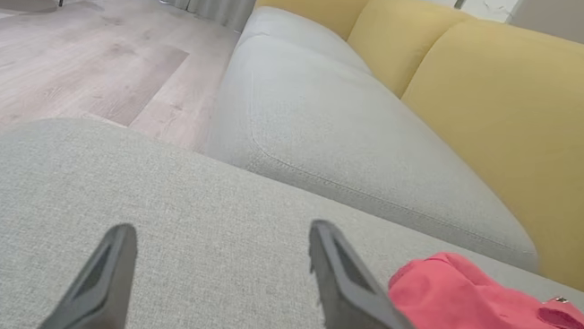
Q1. What's the distance to the surface at column 23, row 253 from the camera position? Answer in m. Format: JSON
A1. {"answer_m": 0.24}

Q2. distance from camera to the surface at column 191, row 228? Answer in m. Format: JSON
A2. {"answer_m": 0.33}

Q3. Check which of the surface at column 146, row 21 and the surface at column 282, row 171 is farther from the camera. Format: JSON
A3. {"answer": "surface at column 146, row 21"}

Q4. I wonder if the surface at column 221, row 53 is further away from the camera than the surface at column 363, row 75. Format: JSON
A4. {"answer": true}

Q5. Distance of the surface at column 478, row 23 from the lens? Answer in m. Format: JSON
A5. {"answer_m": 1.50}

